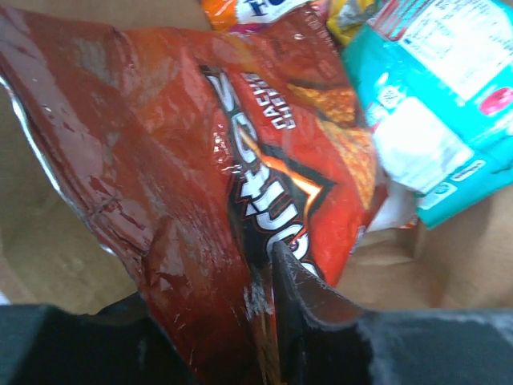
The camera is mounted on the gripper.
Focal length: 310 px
**Question:** distance from fingertips to the teal packet near (433, 105), in cm?
**Answer:** 16.1

**Question:** How far ahead of your fingertips is the dark red packet near (201, 160), counting only the way the gripper faces, in cm?
**Answer:** 0.9

**Question:** What's the horizontal offset of the dark red packet near (201, 160) from the tool tip in this view, in cm?
**Answer:** left: 1.4

